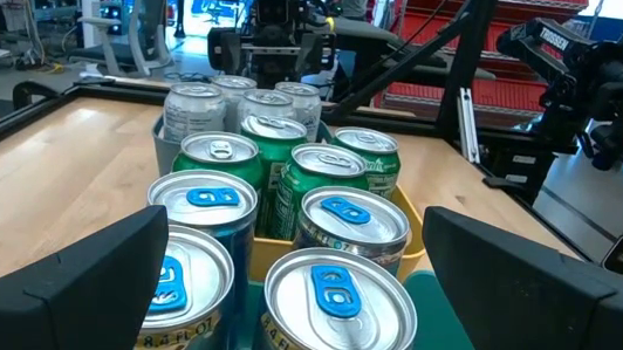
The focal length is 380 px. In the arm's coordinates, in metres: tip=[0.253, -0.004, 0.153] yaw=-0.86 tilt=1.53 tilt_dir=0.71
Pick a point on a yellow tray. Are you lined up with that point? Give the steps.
Yellow tray: pixel (269, 249)
Spot straight below the gripper: (288, 321)
Error right in the picture ≈ 0.000 m
Error up in the picture ≈ 0.124 m
Picture right, in the arm's axes = (cos(yaw), sin(yaw)) = (cos(-0.86), sin(-0.86)) = (0.652, -0.758)
Picture up, in the arm's axes = (-sin(yaw), cos(yaw)) = (0.758, 0.652)
Move = error right × picture right + error up × picture up = 0.000 × (0.652, -0.758) + 0.124 × (0.758, 0.652) = (0.094, 0.081) m
Target = tip + move = (0.253, -0.004) + (0.094, 0.081) = (0.347, 0.077) m
Length of the move = √(0.094² + 0.081²) = 0.124 m
Lined up (within 0.02 m)? 0.124 ≥ 0.02, so no
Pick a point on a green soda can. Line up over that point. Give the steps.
Green soda can: pixel (376, 146)
Spot straight below the gripper: (288, 321)
Error right in the picture ≈ 0.083 m
Error up in the picture ≈ 0.203 m
Picture right, in the arm's axes = (cos(yaw), sin(yaw)) = (cos(-0.86), sin(-0.86)) = (0.652, -0.758)
Picture up, in the arm's axes = (-sin(yaw), cos(yaw)) = (0.758, 0.652)
Move = error right × picture right + error up × picture up = 0.083 × (0.652, -0.758) + 0.203 × (0.758, 0.652) = (0.208, 0.069) m
Target = tip + move = (0.253, -0.004) + (0.208, 0.069) = (0.461, 0.065) m
Length of the move = √(0.208² + 0.069²) = 0.219 m
Already lined up (within 0.02 m)? 0.219 ≥ 0.02, so no
